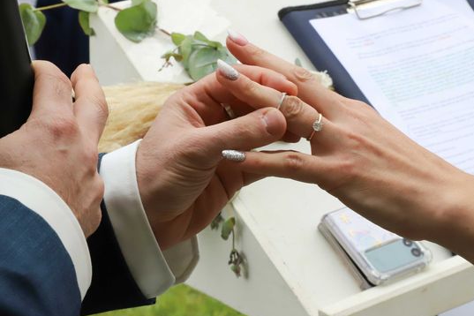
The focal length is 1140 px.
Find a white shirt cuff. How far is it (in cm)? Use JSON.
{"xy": [139, 228], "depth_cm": 71.0}
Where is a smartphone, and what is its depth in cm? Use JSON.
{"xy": [373, 247], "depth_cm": 77.7}
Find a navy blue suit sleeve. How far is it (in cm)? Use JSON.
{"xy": [109, 272], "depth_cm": 71.4}
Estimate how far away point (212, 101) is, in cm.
73.4
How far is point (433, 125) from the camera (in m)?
0.875
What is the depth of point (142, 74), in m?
0.883
